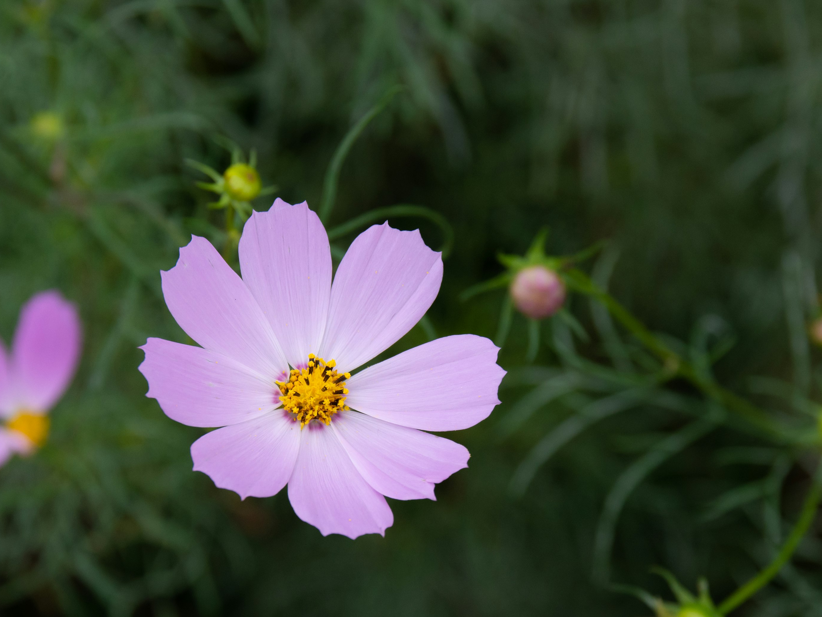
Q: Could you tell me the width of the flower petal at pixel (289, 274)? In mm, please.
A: roughly 17mm
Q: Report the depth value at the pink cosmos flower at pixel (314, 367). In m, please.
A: The camera is 0.230m from the pink cosmos flower at pixel (314, 367).
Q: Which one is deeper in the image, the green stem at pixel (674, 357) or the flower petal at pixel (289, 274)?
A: The green stem sits farther back.
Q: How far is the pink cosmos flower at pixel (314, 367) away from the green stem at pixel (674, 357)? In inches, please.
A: Looks like 3.3in.
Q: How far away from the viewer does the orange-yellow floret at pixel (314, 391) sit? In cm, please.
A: The camera is 22.8cm from the orange-yellow floret at pixel (314, 391).
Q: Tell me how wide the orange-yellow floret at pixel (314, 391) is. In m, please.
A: 0.015m or so.
